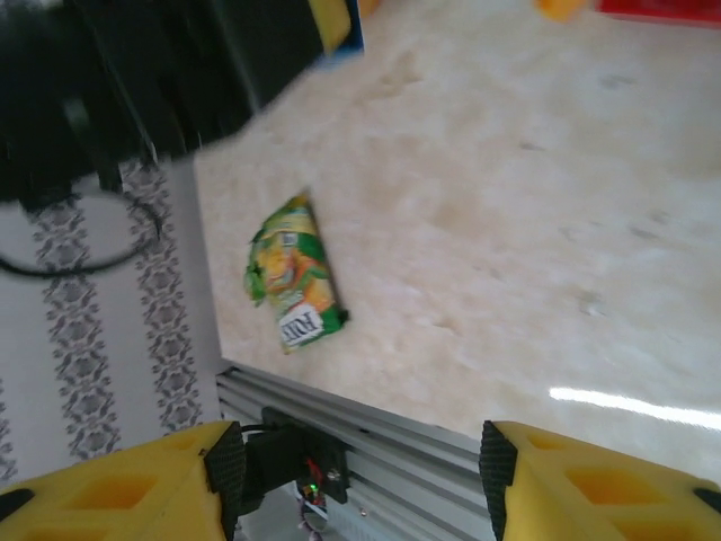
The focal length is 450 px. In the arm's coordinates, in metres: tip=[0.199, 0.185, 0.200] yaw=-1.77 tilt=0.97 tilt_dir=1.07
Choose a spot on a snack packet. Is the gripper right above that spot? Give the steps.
Snack packet: pixel (295, 273)
Where the gripper would land: (693, 301)
Gap right in the image ≈ -0.330 m
Gap up in the image ≈ -0.035 m, after correcting for the viewing angle (in raw pixels, the point is above the landing spot)
Image right, in the arm's axes = (cos(yaw), sin(yaw)) = (cos(-1.77), sin(-1.77)) = (-0.198, -0.980)
Image up, in the arm's axes = (-sin(yaw), cos(yaw)) = (0.980, -0.198)
Move = gap right × image right + gap up × image up = -0.330 × (-0.198, -0.980) + (-0.035) × (0.980, -0.198) = (0.031, 0.330) m
Target = tip + move = (0.199, 0.185) + (0.031, 0.330) = (0.230, 0.515) m
Distance to move = √(0.031² + 0.330²) = 0.331 m
Lined up (within 0.02 m)? 0.331 ≥ 0.02, so no
